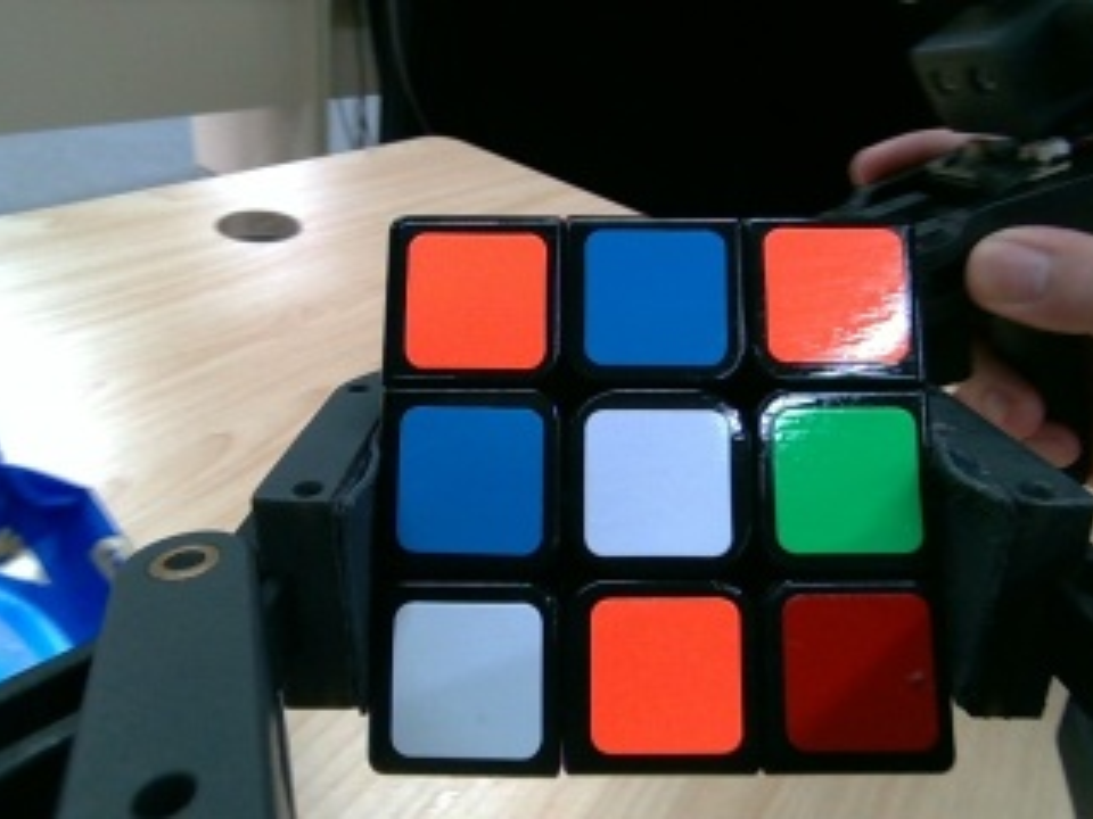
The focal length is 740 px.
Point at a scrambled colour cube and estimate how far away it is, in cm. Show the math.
Location: (657, 496)
Edges: (660, 220), (660, 769)
Span in the image = 769 − 220 = 549 px
Actual span ≈ 6.1 cm
Distance from the camera = focal length × actual span ÷ span in the image = 740 × 6.1 ÷ 549 = 8.2 cm
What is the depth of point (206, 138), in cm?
216.9
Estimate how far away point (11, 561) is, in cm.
21.1
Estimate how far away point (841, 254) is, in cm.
8.7
